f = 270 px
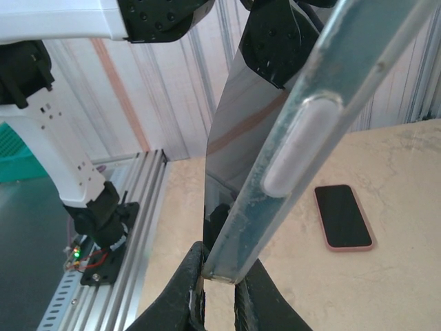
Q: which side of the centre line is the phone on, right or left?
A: Right.
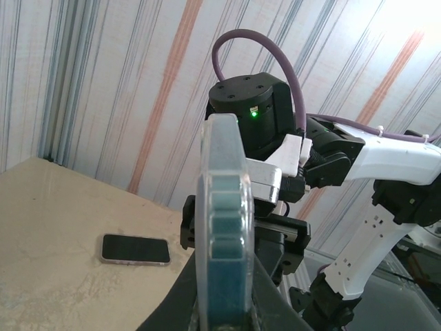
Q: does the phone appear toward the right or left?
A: Left.
